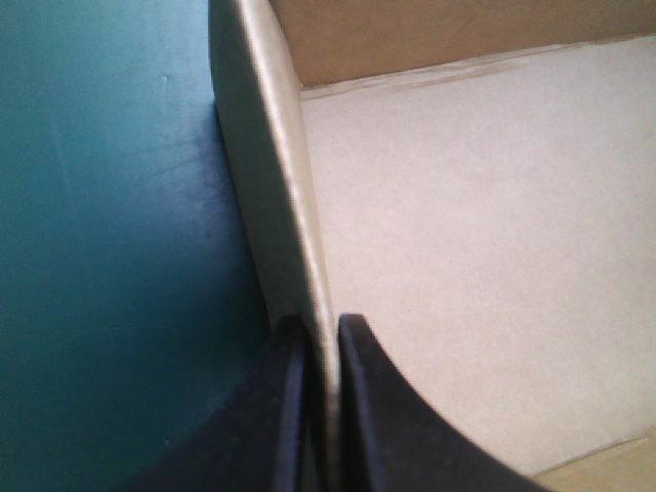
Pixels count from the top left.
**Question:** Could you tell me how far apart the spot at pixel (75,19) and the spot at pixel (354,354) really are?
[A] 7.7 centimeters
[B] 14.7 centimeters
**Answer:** B

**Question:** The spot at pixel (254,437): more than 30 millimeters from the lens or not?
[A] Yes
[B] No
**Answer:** A

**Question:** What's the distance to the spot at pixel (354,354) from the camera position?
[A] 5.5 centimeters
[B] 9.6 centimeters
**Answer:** B

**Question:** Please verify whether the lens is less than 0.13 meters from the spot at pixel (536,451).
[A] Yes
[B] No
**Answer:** B

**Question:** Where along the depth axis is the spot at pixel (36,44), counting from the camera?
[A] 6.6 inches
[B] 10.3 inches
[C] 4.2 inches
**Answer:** A

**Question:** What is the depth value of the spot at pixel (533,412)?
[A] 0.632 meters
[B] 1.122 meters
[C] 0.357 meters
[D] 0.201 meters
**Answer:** D

